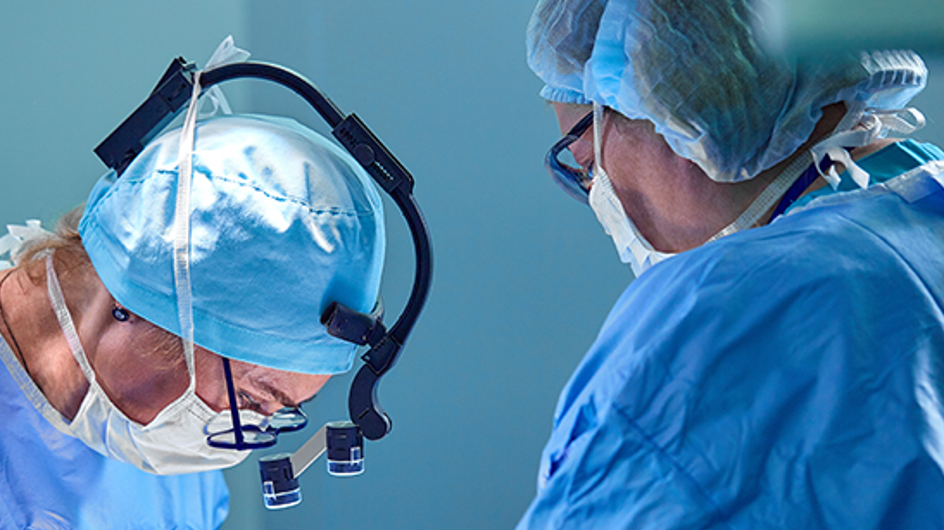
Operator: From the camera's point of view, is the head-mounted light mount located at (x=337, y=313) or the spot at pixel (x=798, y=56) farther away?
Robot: the head-mounted light mount located at (x=337, y=313)
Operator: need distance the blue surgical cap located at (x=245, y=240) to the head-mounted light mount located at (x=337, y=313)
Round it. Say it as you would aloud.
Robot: eight centimetres
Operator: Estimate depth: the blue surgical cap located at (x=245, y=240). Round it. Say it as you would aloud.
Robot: eighty-five centimetres
